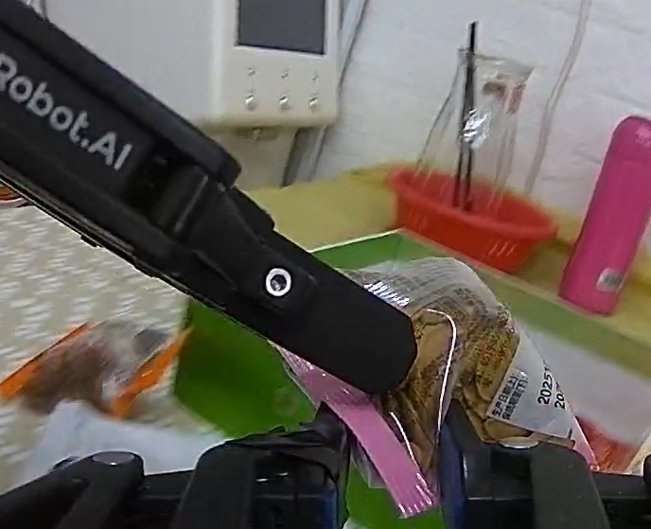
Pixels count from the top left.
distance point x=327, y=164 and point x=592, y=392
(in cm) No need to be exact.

60

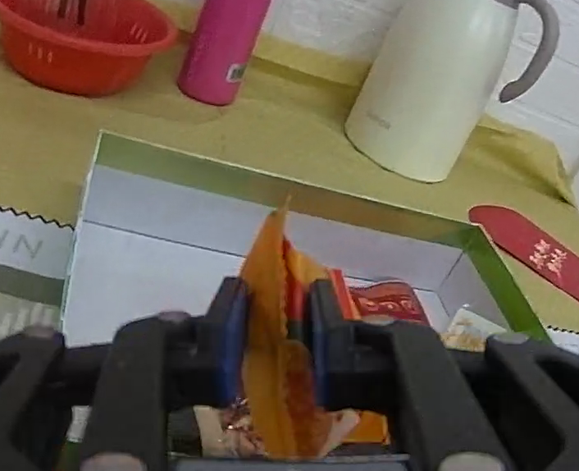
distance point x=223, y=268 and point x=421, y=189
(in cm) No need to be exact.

30

